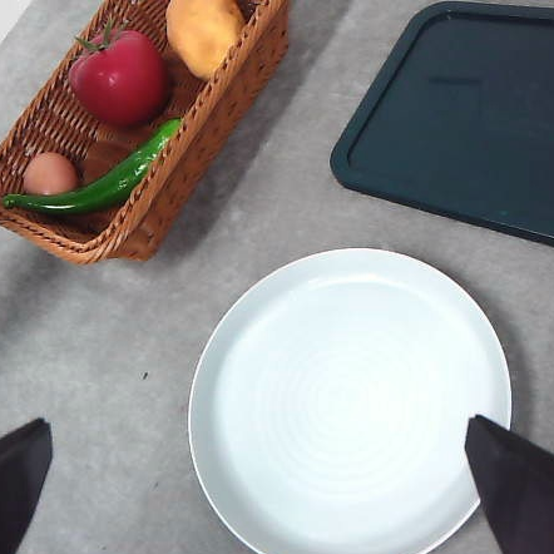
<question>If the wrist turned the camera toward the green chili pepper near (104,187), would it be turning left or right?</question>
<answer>left</answer>
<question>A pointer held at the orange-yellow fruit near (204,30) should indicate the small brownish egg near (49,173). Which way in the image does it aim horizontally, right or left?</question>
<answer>left</answer>
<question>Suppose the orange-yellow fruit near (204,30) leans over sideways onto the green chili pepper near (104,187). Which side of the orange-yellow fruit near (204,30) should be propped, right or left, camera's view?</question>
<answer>left</answer>
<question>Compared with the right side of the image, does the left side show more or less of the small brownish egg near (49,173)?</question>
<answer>more</answer>
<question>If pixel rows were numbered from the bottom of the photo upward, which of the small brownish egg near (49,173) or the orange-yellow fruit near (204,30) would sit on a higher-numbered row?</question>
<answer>the orange-yellow fruit</answer>
